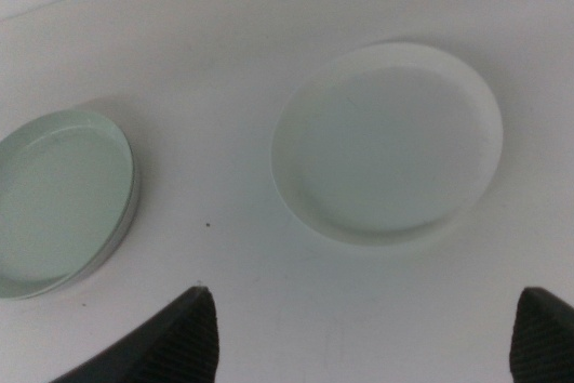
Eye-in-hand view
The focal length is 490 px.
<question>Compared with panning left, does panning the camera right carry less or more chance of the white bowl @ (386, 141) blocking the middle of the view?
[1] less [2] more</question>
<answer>[2]</answer>
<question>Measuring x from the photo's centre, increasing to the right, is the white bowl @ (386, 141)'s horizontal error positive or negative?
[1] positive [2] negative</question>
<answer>[1]</answer>
